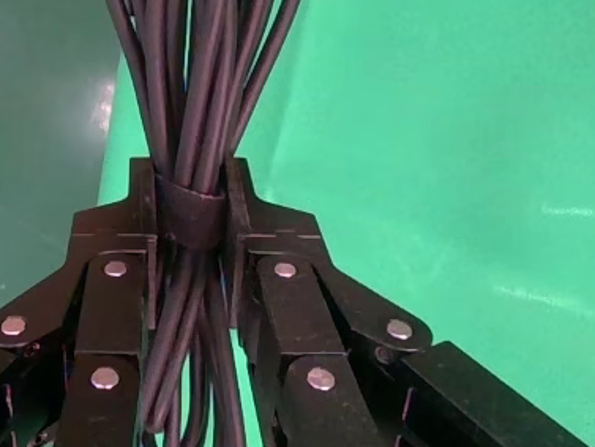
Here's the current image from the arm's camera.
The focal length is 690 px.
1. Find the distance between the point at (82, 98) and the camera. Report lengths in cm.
40.3
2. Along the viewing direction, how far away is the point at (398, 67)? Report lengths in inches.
12.9
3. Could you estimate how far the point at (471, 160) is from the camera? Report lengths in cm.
32.7
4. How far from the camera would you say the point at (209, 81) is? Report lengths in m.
0.142
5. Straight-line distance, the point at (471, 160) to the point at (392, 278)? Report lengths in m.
0.071
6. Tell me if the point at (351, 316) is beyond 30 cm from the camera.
Nope.
